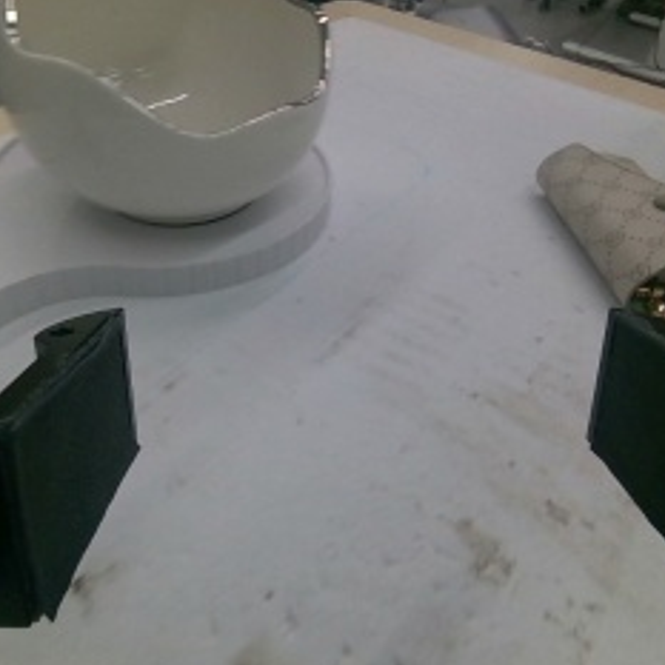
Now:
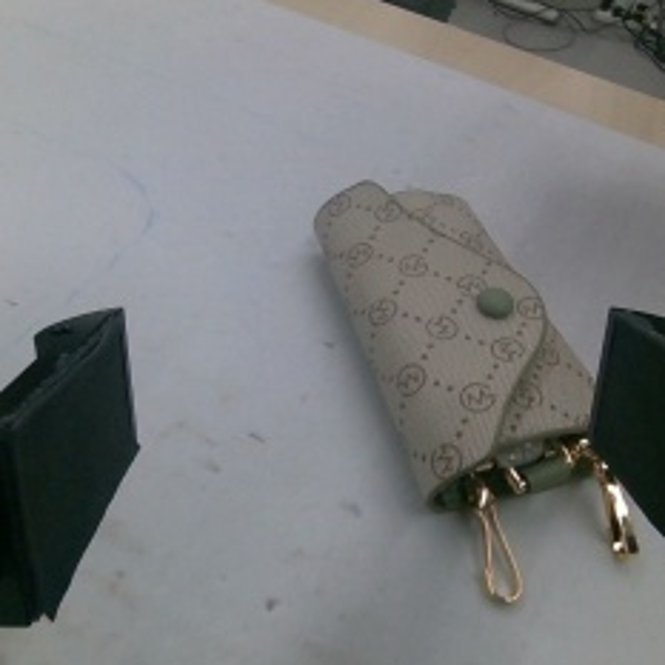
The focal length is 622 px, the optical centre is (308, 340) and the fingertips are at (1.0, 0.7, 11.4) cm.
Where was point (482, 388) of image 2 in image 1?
[661, 239]
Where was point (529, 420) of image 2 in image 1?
out of view
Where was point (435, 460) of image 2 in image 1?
[633, 274]
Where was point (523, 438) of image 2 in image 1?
out of view
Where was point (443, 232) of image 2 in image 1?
[630, 170]
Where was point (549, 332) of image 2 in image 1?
out of view
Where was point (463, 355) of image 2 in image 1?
[647, 226]
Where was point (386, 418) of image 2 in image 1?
[594, 268]
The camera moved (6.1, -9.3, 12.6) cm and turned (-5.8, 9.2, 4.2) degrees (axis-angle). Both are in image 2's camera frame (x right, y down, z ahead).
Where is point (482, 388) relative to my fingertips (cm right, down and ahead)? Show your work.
Same point in image 1: (661, 239)
Lens distortion: small
Corrected for the turn = (661, 239) rotated by (5.8, -9.2, -4.2) degrees = (535, 162)
Shift in y = 162 - 388 = -226 px
Pixels from centre = 162 - 340 = -178 px
Depth = (focal length * move down - pixels from centre * move ahead) / shift = (622 * (-9.3) - (-178) * 12.6) / (-226) = (-5784.6 - (-2242.8)) / (-226) = -3541.8 / (-226) = 15.7 cm
Right of the camera = (x - centre x) * depth / focal length = (482 - 308) * 15.7 / 622 = 4.4 cm
Down from the camera = (y - centre y) * depth / focal length = (388 - 340) * 15.7 / 622 = 1.2 cm
Offset = (right, down, depth) - fingertips = (4.4, 1.2, 15.7) - (1.0, 0.7, 11.4) = (3.4, 0.5, 4.3) cm
Between the fingers? no
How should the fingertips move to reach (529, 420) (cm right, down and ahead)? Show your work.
Same point in image 1: out of view, so can't triangulate
Estimated depth: about 15.5 cm
Right of the camera = (x - centre x) * depth / focal length = (529 - 308) * 15.5 / 622 = 5.5 cm
Down from the camera = (y - centre y) * depth / focal length = (420 - 340) * 15.5 / 622 = 2.0 cm
Offset = (right, down, depth) - fingertips = (5.5, 2.0, 15.5) - (1.0, 0.7, 11.4) = (4.5, 1.3, 4.1) cm
Between the fingers? no
